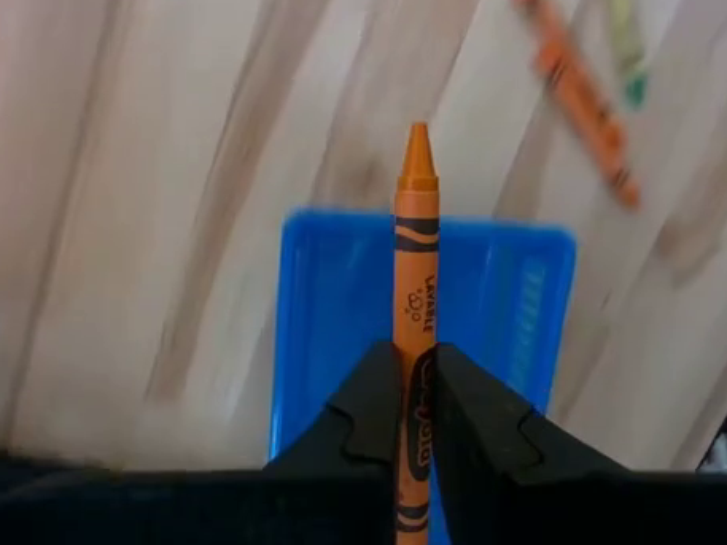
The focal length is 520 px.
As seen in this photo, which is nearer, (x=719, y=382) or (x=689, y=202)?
(x=689, y=202)

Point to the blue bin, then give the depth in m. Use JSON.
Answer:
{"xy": [334, 321], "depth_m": 0.252}

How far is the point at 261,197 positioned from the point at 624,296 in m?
0.193

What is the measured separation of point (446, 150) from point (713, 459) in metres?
0.249

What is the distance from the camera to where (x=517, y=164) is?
24.5 centimetres

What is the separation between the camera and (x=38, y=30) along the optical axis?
20.6 cm

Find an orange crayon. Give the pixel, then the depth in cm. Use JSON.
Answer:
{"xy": [412, 242], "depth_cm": 8.9}

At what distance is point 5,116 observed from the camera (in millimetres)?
212

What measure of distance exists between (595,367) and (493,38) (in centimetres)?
17.8

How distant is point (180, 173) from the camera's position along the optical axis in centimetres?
22.7

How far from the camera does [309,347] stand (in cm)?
25.3

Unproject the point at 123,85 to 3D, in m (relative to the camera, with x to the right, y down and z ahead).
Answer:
(-0.100, -0.078, 0.215)

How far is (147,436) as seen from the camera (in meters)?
0.257

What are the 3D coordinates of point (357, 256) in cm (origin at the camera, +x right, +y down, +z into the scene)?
(-0.3, -0.7, 24.5)

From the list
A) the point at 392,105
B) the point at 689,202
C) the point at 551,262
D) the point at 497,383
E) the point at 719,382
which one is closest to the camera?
the point at 497,383

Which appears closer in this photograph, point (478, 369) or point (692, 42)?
point (478, 369)

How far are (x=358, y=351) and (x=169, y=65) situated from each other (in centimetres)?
15.4

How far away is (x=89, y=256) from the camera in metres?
0.231

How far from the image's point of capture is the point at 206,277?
0.240 meters

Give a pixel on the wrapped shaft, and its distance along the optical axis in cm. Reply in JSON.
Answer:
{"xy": [412, 355], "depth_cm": 9.4}
